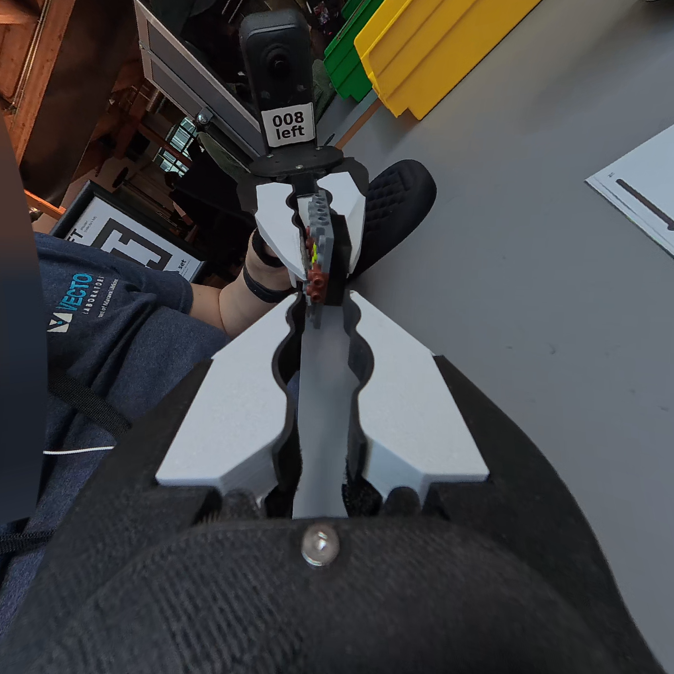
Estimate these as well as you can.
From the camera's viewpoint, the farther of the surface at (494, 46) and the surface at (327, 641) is the surface at (494, 46).
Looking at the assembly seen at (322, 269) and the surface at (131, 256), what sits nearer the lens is the assembly seen at (322, 269).
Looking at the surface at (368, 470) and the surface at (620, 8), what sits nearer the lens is the surface at (368, 470).
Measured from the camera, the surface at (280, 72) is 21 cm away.
